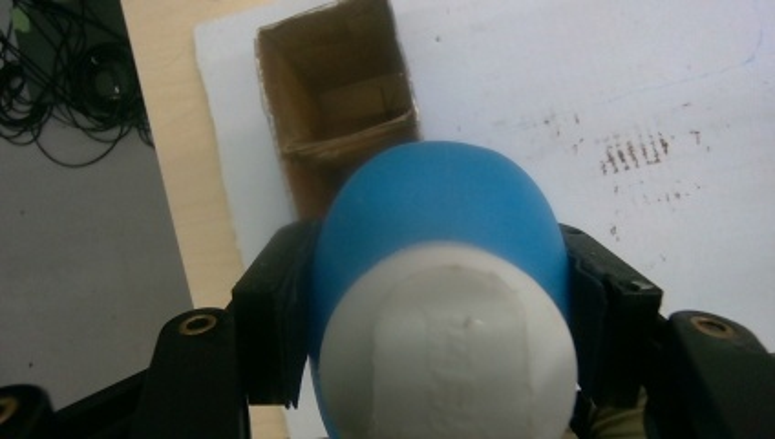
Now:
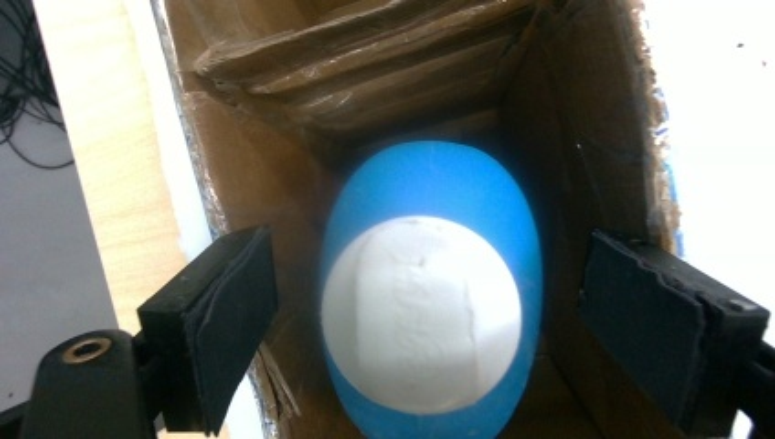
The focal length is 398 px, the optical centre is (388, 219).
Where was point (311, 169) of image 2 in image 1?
[319, 184]
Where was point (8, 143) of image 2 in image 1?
[35, 143]
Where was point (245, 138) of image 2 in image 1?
[297, 174]
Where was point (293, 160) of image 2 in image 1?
[312, 181]
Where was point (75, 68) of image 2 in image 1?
[164, 112]
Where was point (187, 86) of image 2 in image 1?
[282, 158]
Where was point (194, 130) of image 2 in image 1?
[284, 174]
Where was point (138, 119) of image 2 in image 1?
[204, 146]
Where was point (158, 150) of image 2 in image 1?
[217, 166]
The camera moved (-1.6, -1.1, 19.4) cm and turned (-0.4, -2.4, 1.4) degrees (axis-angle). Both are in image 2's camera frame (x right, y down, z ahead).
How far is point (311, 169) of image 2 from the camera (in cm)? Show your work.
Same point in image 1: (319, 184)
Lens distortion: small
Corrected for the turn = (319, 184) rotated by (0.4, 2.4, -1.4) degrees = (335, 183)
Shift in x = 335 − 311 = 24 px
Pixels from centre = 335 − 388 = -53 px
Depth = (focal length × move right − pixels from centre × move ahead) / shift = (398 × (-1.6) − (-53) × 19.4) / 24 = (-636.8 − (-1028.2)) / 24 = 391.4 / 24 = 16.3 cm
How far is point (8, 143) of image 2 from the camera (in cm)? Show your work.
Same point in image 1: (35, 143)
Lens distortion: small
Corrected for the turn = (35, 143) rotated by (0.4, 2.4, -1.4) degrees = (62, 151)
Shift in x = 62 − 8 = 54 px
Pixels from centre = 62 − 388 = -326 px
Depth = (focal length × move right − pixels from centre × move ahead) / shift = (398 × (-1.6) − (-326) × 19.4) / 54 = (-636.8 − (-6324.4)) / 54 = 5687.6 / 54 = 105.3 cm
